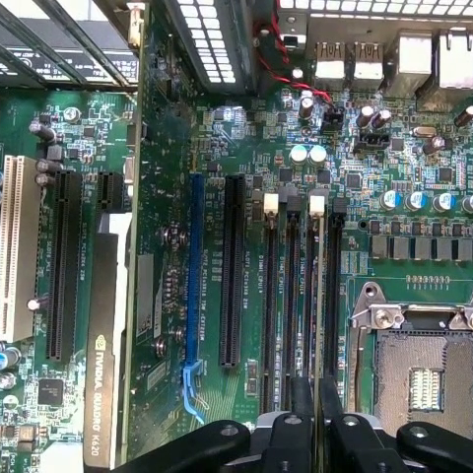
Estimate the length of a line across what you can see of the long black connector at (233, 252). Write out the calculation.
Physical size ≈ 9.1 cm
Edge pixels: (229, 367), (236, 176)
Apparent size = √((236 - 229)² + (367 - 176)²) = 191 px
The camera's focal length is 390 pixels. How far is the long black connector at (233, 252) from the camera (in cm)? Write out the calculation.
Distance = focal length × physical size / apparent size = 390 × 9.1 / 191 = 18.6 cm
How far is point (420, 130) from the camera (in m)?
0.191
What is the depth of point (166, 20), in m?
0.133
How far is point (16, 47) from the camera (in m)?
0.157
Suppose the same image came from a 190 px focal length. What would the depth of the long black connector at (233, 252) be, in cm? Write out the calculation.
Distance = focal length × physical size / apparent size = 190 × 9.1 / 191 = 9.1 cm
